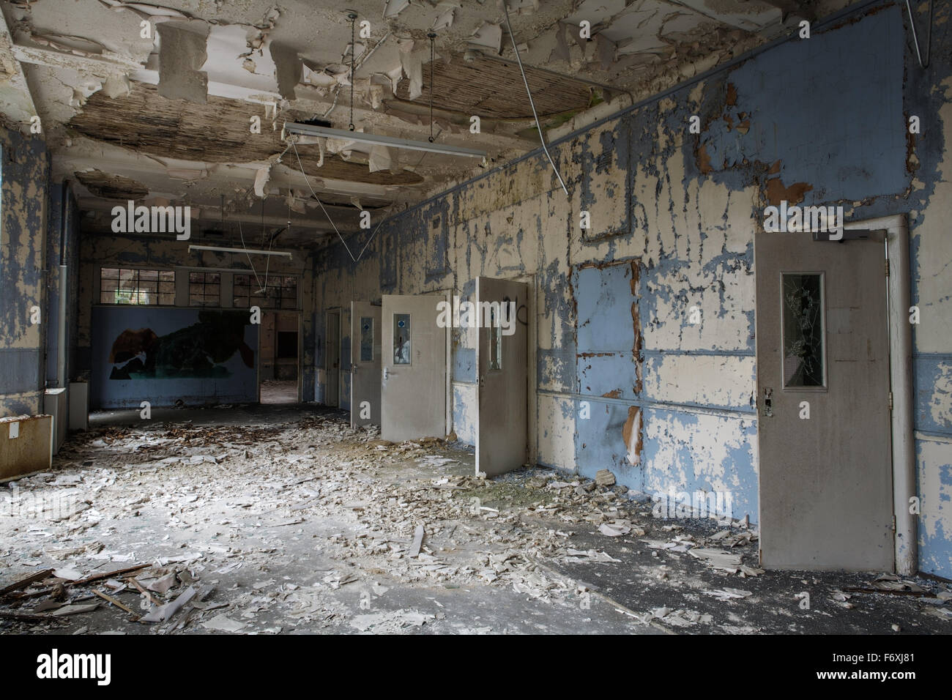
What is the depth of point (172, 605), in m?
2.678
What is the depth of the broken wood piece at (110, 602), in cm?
280.1
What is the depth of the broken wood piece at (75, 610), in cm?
269.1
